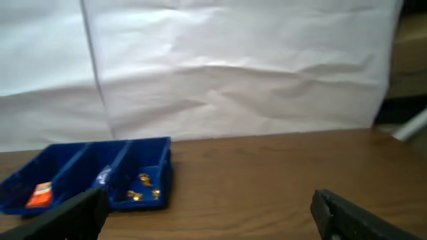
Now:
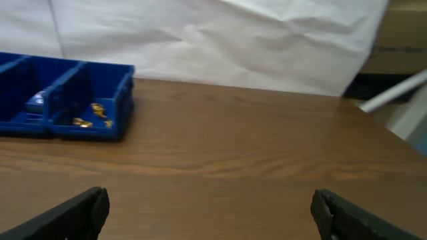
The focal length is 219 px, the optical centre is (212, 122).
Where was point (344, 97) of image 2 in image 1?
[374, 126]
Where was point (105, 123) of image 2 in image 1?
[152, 192]
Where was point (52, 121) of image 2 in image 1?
[112, 198]
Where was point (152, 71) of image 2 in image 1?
[185, 134]
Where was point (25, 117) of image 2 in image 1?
hidden
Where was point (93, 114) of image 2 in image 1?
[141, 184]
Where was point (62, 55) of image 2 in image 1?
[112, 134]
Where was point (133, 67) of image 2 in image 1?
[169, 138]
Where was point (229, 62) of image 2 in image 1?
[252, 114]
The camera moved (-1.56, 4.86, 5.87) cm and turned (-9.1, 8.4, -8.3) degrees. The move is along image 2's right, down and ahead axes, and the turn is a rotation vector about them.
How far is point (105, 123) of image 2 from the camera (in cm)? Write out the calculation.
Same point in image 1: (152, 192)
Lens distortion: small
Corrected for the turn = (152, 192) rotated by (9.1, -8.4, 8.3) degrees = (111, 146)
Parallax in y = 146 − 123 = 23 px
Pixels from centre = 146 − 122 = 24 px
Depth = (focal length × move down − pixels from centre × move ahead) ÷ parallax = (219 × 4.86 − 24 × 5.87) ÷ 23 = (1064.34 − 140.88) ÷ 23 = 923.46 ÷ 23 = 40.2 cm
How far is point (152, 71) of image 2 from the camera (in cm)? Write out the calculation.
Same point in image 1: (185, 134)
Lens distortion: small
Corrected for the turn = (185, 134) rotated by (9.1, -8.4, 8.3) degrees = (152, 92)
Parallax in y = 92 − 71 = 21 px
Pixels from centre = 92 − 122 = -30 px
Depth = (focal length × move down − pixels from centre × move ahead) ÷ parallax = (219 × 4.86 − (-30) × 5.87) ÷ 21 = (1064.34 − (-176.1)) ÷ 21 = 1240.44 ÷ 21 = 59.1 cm
